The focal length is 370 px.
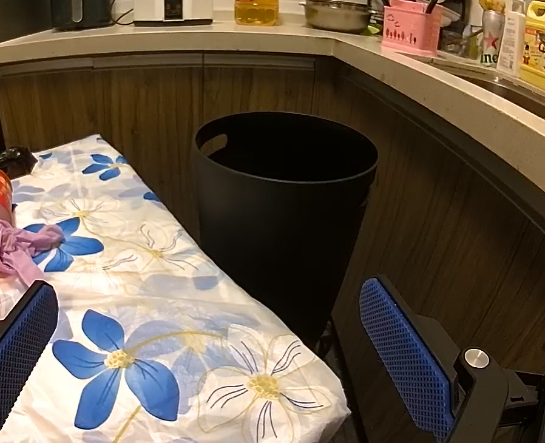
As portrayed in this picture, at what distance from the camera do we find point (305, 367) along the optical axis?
260 mm

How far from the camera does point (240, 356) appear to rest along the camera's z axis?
266mm

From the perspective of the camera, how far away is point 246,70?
903 mm

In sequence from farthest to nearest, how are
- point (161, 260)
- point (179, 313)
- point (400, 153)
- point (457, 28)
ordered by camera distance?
point (457, 28) > point (400, 153) > point (161, 260) > point (179, 313)

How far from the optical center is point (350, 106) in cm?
87.5

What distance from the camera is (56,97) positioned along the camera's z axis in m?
0.842

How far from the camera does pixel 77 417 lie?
0.661 feet

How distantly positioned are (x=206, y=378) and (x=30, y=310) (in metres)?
0.186

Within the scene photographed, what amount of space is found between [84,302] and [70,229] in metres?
0.125

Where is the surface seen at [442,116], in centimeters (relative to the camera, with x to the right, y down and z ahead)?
(24.1, -13.6, 46.2)

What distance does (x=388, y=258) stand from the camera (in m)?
0.708

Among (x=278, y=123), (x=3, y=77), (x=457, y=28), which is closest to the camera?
(x=278, y=123)

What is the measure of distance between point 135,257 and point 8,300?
13.1 centimetres

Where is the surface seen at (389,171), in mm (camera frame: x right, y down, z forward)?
(233, -93, 700)

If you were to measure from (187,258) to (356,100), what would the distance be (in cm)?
63.9

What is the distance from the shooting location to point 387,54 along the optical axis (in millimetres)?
678

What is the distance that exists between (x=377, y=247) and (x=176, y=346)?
1.889ft

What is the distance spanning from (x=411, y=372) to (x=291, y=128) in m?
0.487

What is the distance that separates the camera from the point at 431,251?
1.805 ft

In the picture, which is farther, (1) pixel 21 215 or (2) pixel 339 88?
(2) pixel 339 88

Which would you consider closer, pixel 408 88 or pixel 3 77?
pixel 408 88

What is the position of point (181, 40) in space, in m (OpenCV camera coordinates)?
(-0.214, -0.447, 0.815)

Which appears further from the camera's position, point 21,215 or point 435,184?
point 435,184
